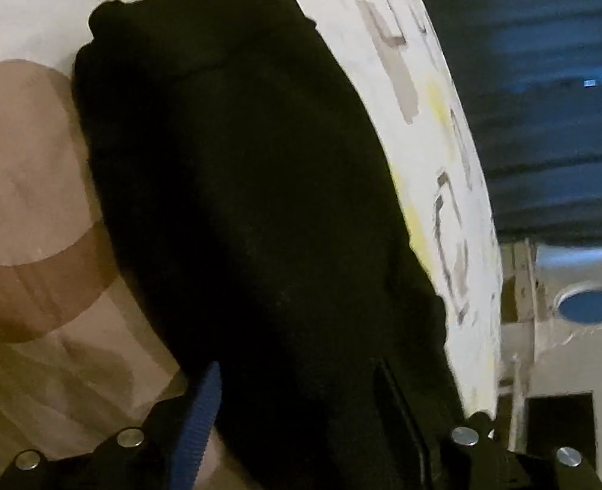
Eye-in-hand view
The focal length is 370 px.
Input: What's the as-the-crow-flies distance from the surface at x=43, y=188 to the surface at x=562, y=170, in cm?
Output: Roughly 347.3 cm in a straight line.
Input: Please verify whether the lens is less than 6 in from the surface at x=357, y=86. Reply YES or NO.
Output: NO
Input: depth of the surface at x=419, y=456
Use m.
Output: The depth is 0.072 m.
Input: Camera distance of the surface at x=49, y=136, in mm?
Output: Estimated at 90 mm.
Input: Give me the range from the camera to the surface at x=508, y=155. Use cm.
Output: The depth is 273.3 cm.
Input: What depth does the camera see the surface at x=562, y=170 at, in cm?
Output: Roughly 257.7 cm.
